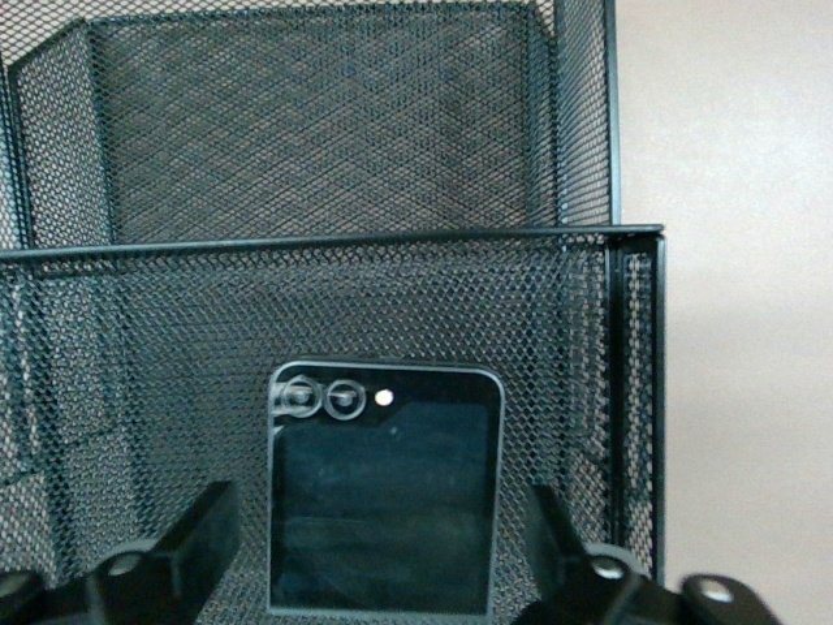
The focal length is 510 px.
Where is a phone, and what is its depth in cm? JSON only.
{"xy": [385, 448], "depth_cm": 15.8}
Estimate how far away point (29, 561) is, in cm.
21.4
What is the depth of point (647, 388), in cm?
15.4
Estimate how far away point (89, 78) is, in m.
0.267
